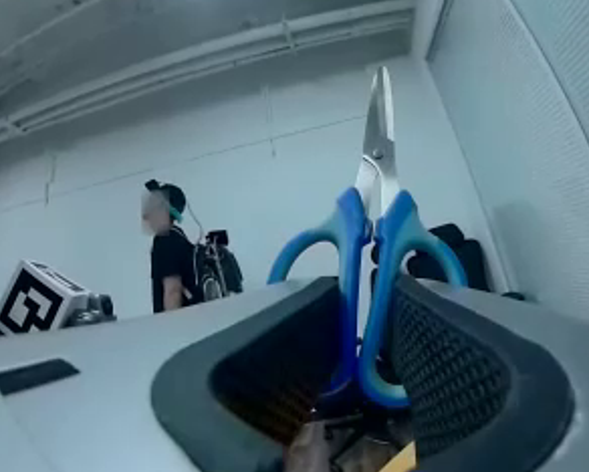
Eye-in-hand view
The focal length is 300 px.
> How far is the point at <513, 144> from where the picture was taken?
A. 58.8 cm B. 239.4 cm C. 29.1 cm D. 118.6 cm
D
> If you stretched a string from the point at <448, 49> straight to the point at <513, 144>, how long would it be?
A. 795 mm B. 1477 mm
A
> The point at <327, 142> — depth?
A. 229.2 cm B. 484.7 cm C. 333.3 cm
A
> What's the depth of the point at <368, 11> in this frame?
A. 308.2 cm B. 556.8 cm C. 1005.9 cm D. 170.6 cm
D
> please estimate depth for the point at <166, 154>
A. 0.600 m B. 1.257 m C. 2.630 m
C
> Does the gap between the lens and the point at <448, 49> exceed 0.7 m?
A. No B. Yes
B
